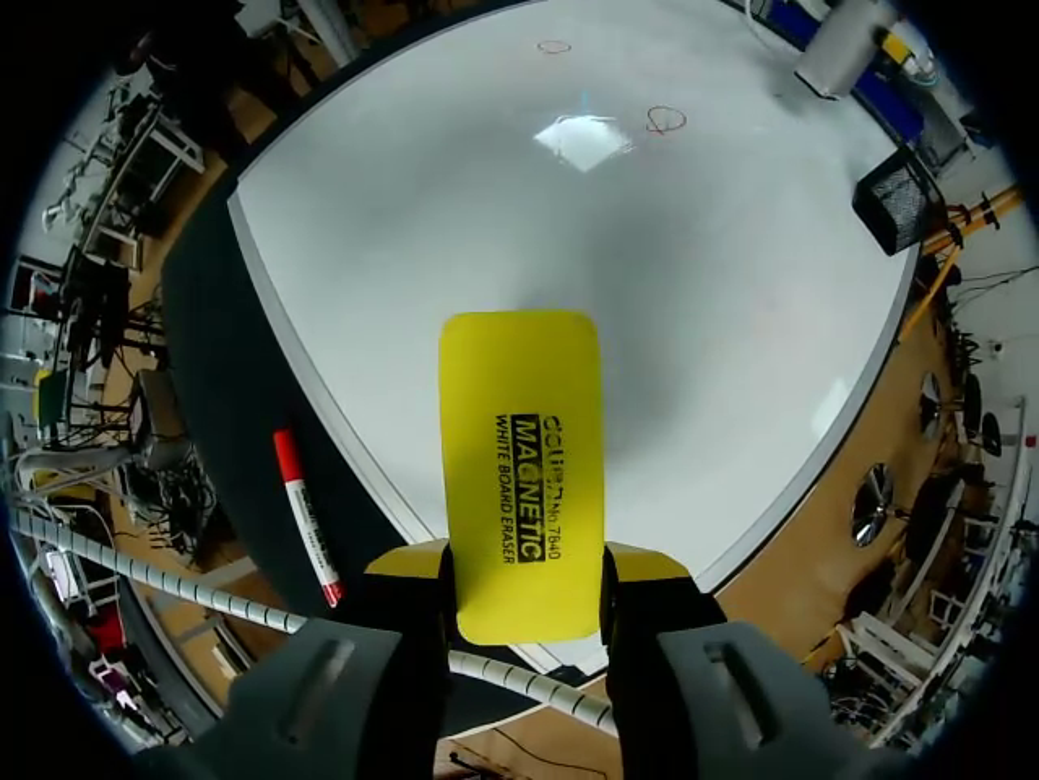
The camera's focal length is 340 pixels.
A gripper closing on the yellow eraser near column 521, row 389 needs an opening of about 4.3 centimeters.
